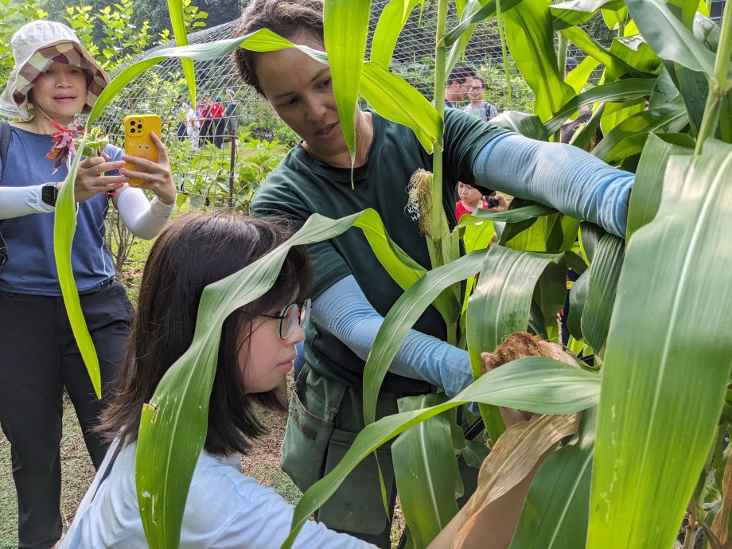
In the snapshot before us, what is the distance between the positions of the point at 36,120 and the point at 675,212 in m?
1.45

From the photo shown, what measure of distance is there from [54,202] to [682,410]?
1227 mm

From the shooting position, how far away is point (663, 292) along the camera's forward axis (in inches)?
10.3

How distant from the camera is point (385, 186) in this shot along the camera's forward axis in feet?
2.83

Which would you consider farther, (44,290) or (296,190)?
(44,290)

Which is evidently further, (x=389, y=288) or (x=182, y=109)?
(x=182, y=109)

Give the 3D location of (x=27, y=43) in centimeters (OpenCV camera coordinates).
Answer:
(-73, -50, 140)

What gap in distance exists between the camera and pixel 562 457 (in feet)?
1.28

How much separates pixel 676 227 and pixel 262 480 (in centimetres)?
183

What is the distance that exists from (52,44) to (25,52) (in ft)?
0.22

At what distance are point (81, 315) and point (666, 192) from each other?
0.46 metres

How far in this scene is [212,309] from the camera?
1.69 feet

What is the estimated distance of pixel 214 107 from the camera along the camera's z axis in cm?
310

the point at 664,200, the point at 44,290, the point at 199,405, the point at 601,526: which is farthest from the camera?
the point at 44,290

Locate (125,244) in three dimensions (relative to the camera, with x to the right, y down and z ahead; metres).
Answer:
(-1.22, -0.15, 3.29)

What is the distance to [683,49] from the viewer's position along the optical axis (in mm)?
440

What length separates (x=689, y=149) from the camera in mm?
430

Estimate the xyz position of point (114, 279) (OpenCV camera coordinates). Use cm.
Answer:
(-57, 1, 148)

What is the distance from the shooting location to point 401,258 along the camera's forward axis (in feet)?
2.22

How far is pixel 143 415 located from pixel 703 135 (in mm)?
409

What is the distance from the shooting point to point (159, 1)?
1744cm

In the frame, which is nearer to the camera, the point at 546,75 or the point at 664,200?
the point at 664,200

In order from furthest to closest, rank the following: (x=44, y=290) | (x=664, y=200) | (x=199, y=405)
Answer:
(x=44, y=290) > (x=199, y=405) > (x=664, y=200)
